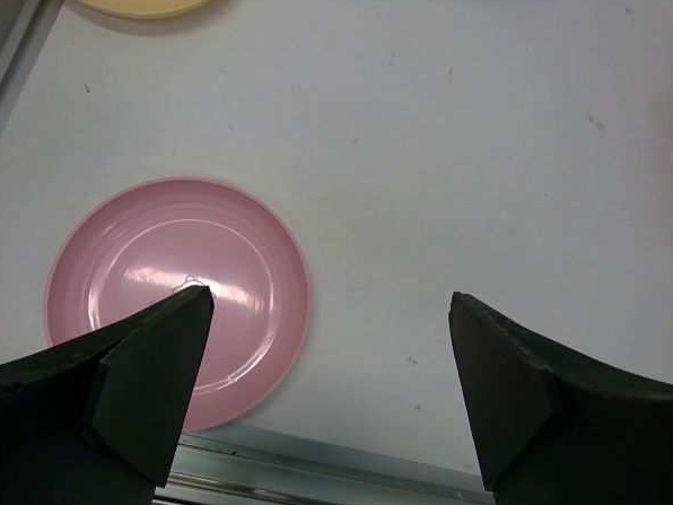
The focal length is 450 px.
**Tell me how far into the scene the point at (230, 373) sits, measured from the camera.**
Roughly 0.361 m.

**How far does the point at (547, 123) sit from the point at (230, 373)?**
0.405 m or so.

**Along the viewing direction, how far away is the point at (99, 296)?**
0.353 m from the camera.

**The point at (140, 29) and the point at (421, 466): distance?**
I'd say 0.465 m.

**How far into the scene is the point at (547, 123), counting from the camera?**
0.468 m, roughly.

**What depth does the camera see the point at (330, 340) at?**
Its depth is about 0.384 m.

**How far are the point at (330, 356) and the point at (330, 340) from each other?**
Around 0.013 m, point to point.

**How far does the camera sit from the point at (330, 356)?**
0.382 m from the camera.

